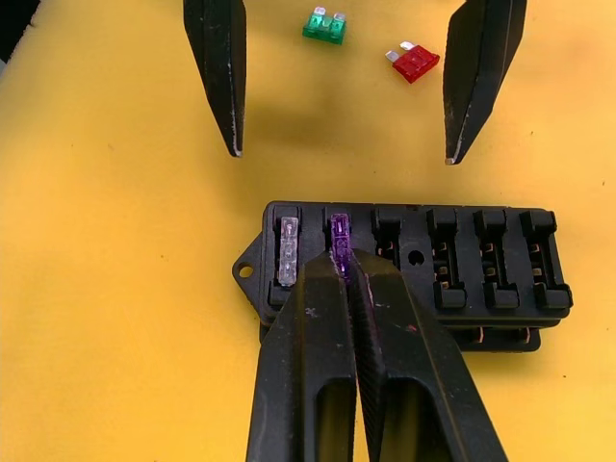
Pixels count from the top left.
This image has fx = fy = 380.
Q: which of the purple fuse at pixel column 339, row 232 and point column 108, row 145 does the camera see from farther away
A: Point column 108, row 145 is more distant.
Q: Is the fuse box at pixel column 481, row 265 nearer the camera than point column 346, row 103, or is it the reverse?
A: The nearer one is the fuse box at pixel column 481, row 265.
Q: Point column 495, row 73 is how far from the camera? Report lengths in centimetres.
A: About 10.9 cm.
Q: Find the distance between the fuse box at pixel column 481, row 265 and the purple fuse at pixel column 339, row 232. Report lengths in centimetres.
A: Around 4.3 cm, point to point.
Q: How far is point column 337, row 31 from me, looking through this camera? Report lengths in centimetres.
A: Around 16.6 cm.
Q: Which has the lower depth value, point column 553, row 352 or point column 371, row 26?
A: Closer: point column 553, row 352
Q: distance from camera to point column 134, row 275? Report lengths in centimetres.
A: Maybe 12.6 cm.
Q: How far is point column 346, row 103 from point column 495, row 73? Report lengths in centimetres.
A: Approximately 6.3 cm.
